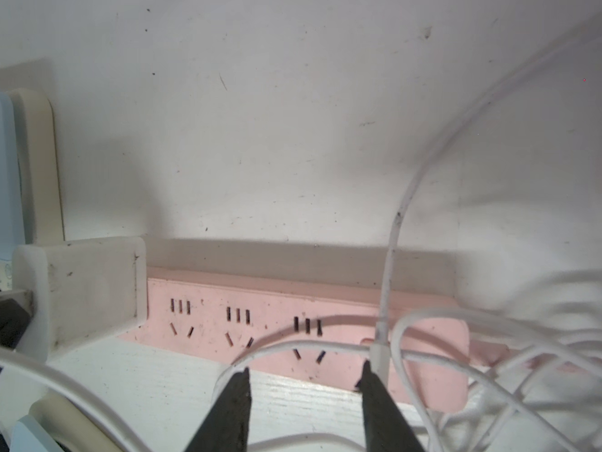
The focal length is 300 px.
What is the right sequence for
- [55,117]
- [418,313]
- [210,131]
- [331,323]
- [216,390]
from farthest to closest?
1. [55,117]
2. [216,390]
3. [210,131]
4. [331,323]
5. [418,313]

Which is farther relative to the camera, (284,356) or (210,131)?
(210,131)

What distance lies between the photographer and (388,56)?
0.157 m

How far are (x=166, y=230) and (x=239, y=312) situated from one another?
92 millimetres

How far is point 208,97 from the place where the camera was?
19.9cm

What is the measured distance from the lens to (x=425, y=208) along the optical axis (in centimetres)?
15.9

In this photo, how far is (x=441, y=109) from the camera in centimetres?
15.1

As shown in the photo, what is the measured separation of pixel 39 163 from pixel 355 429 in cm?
30.2

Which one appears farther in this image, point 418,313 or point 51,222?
point 51,222

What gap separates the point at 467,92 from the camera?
0.478ft

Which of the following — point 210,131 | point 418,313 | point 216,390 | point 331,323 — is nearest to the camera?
point 418,313

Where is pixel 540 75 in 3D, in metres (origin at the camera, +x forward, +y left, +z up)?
(0.135, -0.107, 0.063)

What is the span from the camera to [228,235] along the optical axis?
0.205 meters

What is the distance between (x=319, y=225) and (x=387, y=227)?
0.128ft

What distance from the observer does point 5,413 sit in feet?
1.114

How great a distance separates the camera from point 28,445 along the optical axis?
0.260m

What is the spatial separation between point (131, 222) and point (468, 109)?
0.236m

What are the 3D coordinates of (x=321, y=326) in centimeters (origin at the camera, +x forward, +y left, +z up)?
(15.7, -1.1, -4.8)

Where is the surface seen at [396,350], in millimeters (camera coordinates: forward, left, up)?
(129, -40, -48)

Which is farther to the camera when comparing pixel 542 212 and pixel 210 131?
pixel 210 131

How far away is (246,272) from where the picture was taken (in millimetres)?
203

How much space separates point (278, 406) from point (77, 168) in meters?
0.237

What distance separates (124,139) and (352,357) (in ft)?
0.706
